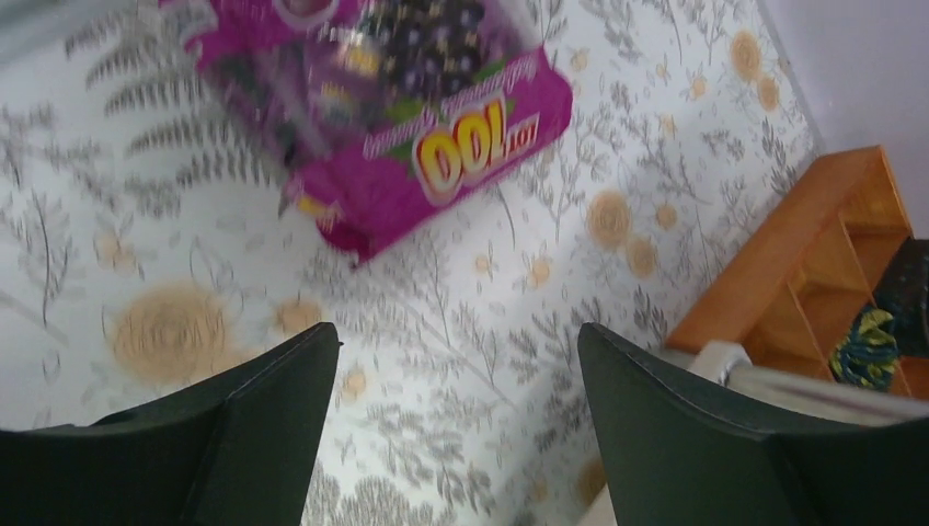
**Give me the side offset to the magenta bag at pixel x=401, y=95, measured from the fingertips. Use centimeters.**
2.4 centimetres to the left

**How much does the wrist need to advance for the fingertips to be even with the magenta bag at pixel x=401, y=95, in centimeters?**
~8.9 centimetres

